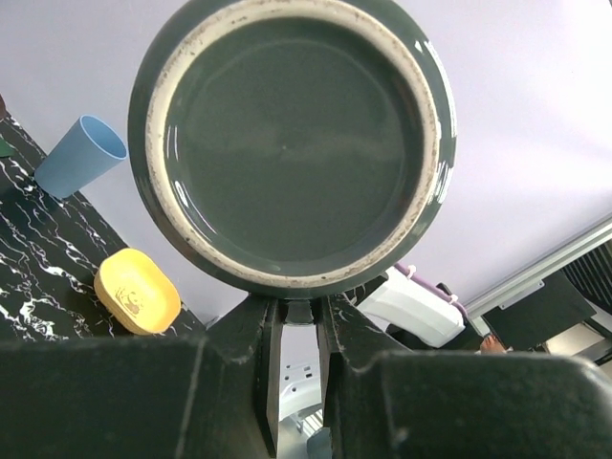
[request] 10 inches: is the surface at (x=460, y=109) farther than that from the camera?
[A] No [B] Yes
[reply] B
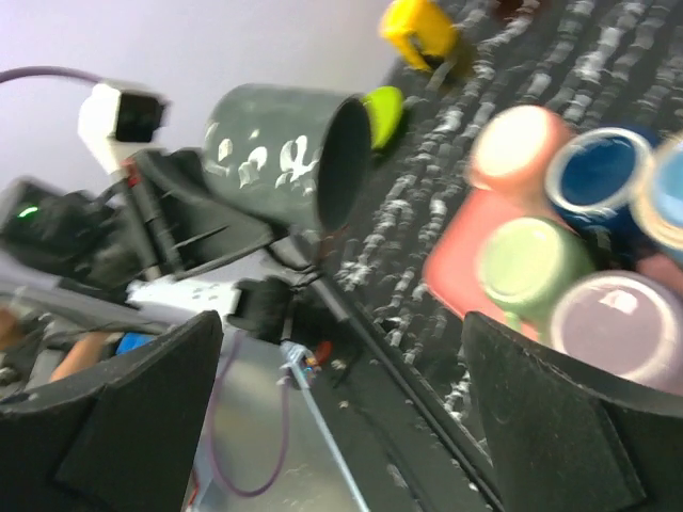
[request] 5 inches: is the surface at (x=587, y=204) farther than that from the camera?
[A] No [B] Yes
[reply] B
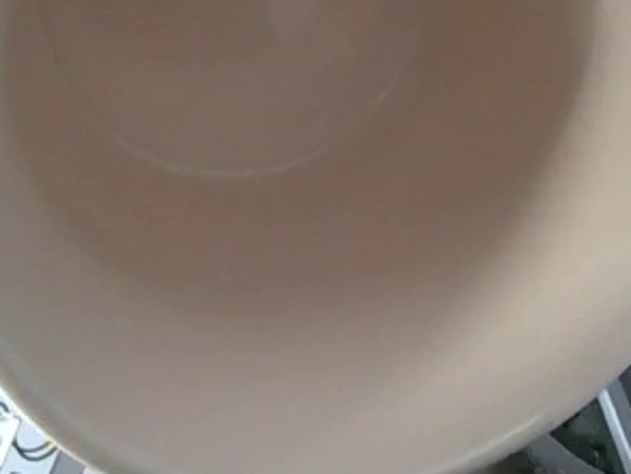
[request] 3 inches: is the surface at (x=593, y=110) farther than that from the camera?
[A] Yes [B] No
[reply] A
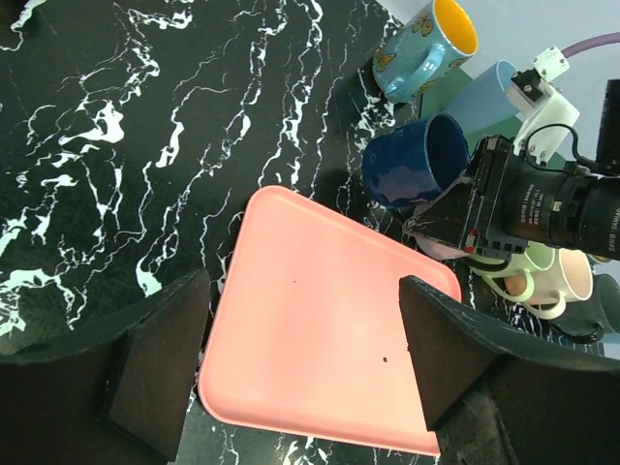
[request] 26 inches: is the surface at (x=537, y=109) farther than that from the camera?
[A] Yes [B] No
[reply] B
